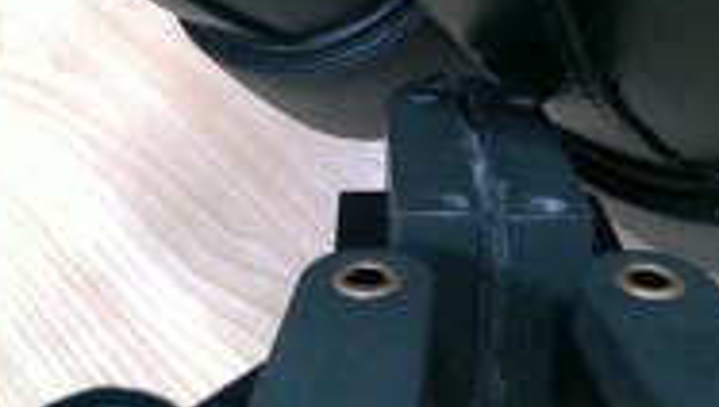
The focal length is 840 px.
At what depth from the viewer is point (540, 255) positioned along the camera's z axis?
0.079 metres

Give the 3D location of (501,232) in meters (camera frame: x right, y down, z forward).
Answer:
(0.013, 0.003, 0.079)

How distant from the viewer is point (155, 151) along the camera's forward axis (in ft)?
1.139

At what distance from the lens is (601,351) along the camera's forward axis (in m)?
0.069

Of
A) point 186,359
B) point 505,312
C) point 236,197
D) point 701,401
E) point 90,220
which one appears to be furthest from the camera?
point 90,220

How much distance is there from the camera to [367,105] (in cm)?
15.3

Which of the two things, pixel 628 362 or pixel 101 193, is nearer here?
pixel 628 362

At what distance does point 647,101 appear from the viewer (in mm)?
85

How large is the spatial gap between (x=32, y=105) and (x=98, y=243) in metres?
0.107

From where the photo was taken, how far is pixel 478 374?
3.37 inches

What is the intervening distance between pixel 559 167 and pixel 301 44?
0.239ft

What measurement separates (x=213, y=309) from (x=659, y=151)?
0.723ft

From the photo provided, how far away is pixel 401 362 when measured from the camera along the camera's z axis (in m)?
0.064

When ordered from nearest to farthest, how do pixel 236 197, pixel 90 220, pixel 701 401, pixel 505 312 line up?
pixel 701 401
pixel 505 312
pixel 236 197
pixel 90 220

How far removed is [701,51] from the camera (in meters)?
0.078

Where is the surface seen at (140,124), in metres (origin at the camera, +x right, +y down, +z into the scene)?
(-0.093, -0.034, 0.360)

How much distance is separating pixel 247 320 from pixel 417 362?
0.226m

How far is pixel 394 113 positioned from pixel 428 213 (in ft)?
0.083

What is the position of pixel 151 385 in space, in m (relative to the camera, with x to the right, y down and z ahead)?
(-0.068, 0.059, 0.287)

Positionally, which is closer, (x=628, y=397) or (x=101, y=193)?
(x=628, y=397)

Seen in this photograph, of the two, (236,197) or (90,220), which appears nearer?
(236,197)

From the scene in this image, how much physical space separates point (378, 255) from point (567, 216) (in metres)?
0.018

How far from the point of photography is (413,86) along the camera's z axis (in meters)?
0.115
